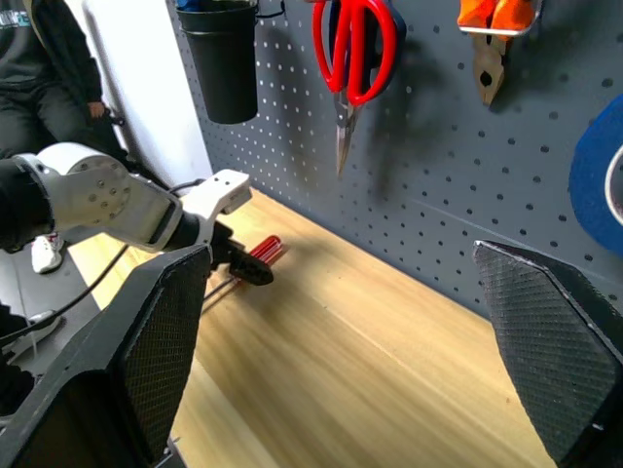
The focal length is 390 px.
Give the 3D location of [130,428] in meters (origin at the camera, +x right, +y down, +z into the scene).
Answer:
(-0.029, 0.032, 0.063)

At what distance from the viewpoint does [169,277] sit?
0.076m

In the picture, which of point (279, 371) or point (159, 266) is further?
point (279, 371)

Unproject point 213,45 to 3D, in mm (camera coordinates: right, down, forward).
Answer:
(-95, -192, 391)

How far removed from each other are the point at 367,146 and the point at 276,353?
0.779ft

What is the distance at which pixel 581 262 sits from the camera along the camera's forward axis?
0.980ft

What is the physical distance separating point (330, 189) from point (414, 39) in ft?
0.773

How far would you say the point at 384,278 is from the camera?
0.446 metres

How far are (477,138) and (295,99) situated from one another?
24.1 centimetres

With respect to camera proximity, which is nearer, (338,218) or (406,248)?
(406,248)

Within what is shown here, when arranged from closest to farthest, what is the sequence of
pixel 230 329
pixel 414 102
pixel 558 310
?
1. pixel 558 310
2. pixel 414 102
3. pixel 230 329

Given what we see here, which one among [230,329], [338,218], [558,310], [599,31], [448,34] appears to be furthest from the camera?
[338,218]

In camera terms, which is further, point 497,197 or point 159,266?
point 497,197

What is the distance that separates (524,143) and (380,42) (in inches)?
5.40

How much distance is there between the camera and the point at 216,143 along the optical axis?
29.50 inches

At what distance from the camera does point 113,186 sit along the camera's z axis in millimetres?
306

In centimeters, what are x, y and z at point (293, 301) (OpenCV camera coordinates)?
(-1.5, 7.8, 43.8)

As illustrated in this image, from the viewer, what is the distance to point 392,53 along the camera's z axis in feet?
0.937

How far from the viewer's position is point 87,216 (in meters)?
0.298

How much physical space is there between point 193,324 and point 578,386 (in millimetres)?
75

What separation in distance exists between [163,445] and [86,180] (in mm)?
268

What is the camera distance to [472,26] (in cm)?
24.0

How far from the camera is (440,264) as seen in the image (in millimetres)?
415
